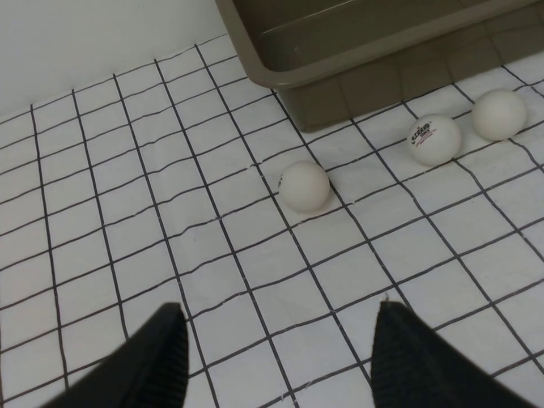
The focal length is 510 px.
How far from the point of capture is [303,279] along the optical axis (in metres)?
0.373

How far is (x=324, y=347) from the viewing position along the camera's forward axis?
0.340 metres

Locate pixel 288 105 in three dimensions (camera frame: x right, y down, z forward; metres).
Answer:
(0.014, -0.082, 0.430)

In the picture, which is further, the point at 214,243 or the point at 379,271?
the point at 214,243

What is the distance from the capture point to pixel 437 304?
1.131 feet

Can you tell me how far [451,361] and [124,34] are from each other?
52.5cm

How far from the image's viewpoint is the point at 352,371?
1.075ft

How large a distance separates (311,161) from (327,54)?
166 millimetres

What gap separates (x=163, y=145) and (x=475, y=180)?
27.5 centimetres

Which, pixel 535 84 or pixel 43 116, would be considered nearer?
pixel 535 84

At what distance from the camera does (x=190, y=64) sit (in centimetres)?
54.9

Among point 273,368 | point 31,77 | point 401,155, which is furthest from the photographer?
point 31,77

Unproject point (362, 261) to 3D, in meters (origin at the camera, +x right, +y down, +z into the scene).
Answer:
(0.066, 0.042, 0.373)

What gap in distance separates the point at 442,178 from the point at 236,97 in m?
0.214

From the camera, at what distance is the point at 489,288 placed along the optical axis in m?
0.345

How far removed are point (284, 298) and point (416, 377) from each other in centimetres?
27.9

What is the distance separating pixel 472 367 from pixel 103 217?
398mm

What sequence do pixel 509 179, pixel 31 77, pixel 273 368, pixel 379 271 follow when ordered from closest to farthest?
pixel 273 368 → pixel 379 271 → pixel 509 179 → pixel 31 77

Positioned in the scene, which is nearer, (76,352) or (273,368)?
(273,368)

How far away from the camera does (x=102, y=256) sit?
417mm

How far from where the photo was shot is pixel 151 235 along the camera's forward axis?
1.383ft

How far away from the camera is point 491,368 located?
31.5 cm

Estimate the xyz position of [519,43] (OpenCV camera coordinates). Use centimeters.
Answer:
(21.2, -13.7, 44.4)
